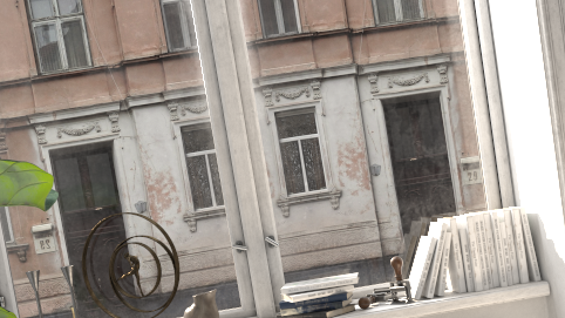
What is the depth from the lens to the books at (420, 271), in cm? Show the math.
Edges: (430, 236), (413, 299)
Actual size parallel to the image plane ≈ 21.3 cm
Apparent size = √((430 − 413)² + (299 − 236)²) = 65 px
Focal length ≈ 1040 px
Depth = focal length × actual size / apparent size = 1040 × 21.3 / 65 = 340.8 cm
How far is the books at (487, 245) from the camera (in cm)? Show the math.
Edges: (482, 212), (491, 288)
Actual size parallel to the image plane ≈ 25.3 cm
Apparent size = √((491 − 482)² + (288 − 212)²) = 77 px
Depth = focal length × actual size / apparent size = 1040 × 25.3 / 77 = 341.7 cm
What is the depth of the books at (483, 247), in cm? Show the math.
Edges: (480, 212), (486, 289)
Actual size parallel to the image plane ≈ 25.6 cm
Apparent size = √((486 − 480)² + (289 − 212)²) = 77 px
Depth = focal length × actual size / apparent size = 1040 × 25.6 / 77 = 345.8 cm
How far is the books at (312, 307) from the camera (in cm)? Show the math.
Edges: (280, 310), (354, 305)
Actual size parallel to the image plane ≈ 24.2 cm
Apparent size = √((354 − 280)² + (310 − 305)²) = 74 px
Depth = focal length × actual size / apparent size = 1040 × 24.2 / 74 = 340.1 cm
